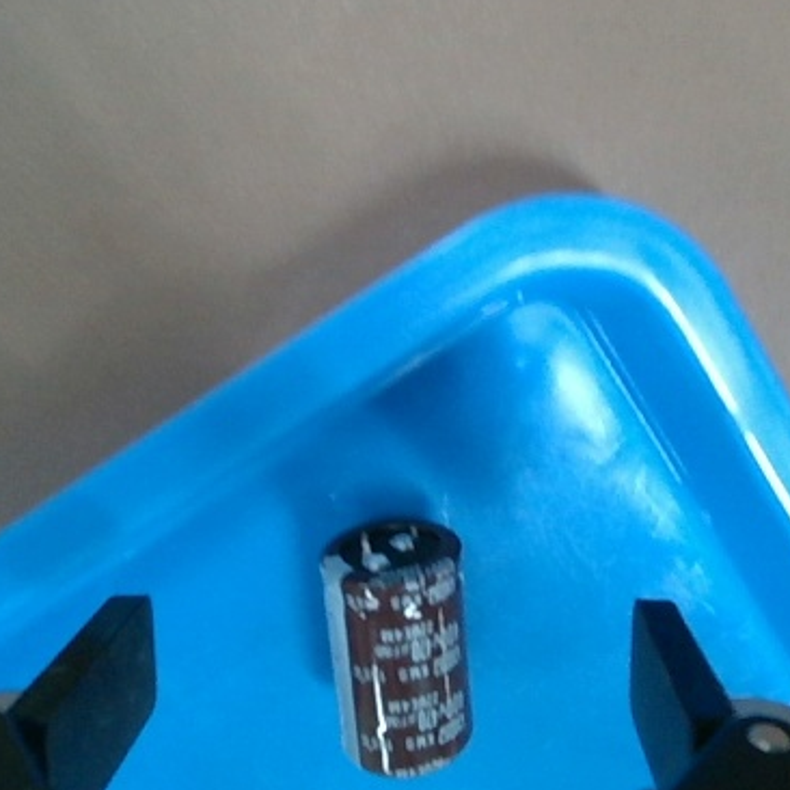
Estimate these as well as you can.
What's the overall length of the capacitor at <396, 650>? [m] My estimate is 0.054 meters.
